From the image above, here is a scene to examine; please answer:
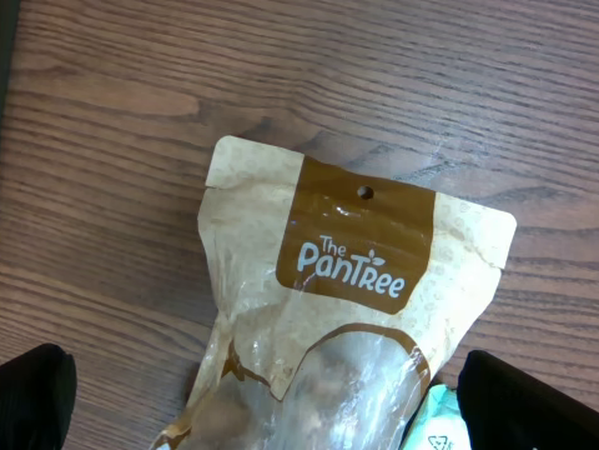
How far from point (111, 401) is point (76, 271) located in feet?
0.271

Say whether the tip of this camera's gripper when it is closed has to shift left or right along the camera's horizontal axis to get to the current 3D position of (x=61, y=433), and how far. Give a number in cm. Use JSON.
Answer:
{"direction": "left", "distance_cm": 4.6}

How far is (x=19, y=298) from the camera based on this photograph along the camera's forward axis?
0.760 ft

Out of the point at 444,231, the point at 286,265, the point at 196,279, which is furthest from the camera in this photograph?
the point at 196,279

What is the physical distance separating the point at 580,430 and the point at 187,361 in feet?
0.668

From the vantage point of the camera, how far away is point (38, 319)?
9.15 inches

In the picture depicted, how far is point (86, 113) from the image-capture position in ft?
0.708

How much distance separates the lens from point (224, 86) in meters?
0.211

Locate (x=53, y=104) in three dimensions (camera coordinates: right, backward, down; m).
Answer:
(-0.139, -0.216, -0.068)

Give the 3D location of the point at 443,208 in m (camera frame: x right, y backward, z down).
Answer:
(0.071, -0.207, -0.008)

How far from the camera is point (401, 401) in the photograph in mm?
209

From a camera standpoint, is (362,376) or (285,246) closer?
(285,246)

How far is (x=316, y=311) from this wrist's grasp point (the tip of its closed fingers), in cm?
9.1

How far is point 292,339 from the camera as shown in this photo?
182mm

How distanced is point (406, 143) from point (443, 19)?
2.41 inches

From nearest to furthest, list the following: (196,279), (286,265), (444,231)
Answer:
1. (286,265)
2. (444,231)
3. (196,279)

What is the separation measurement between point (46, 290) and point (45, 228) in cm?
3.8

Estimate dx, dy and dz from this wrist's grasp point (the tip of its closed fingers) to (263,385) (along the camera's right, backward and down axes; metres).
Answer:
(-0.006, -0.087, 0.038)

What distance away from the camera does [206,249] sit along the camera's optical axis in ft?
0.636

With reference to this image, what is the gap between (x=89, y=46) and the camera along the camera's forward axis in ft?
0.694

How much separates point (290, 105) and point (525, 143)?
0.386ft

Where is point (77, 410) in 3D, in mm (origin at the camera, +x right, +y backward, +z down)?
(-138, -238, 115)

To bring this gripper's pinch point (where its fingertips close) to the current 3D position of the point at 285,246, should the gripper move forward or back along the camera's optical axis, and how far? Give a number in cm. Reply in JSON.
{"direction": "forward", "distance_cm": 8.8}

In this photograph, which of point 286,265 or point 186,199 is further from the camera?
point 186,199

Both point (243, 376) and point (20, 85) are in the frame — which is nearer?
point (243, 376)

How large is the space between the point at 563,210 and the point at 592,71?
66mm

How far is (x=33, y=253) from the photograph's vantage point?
227mm
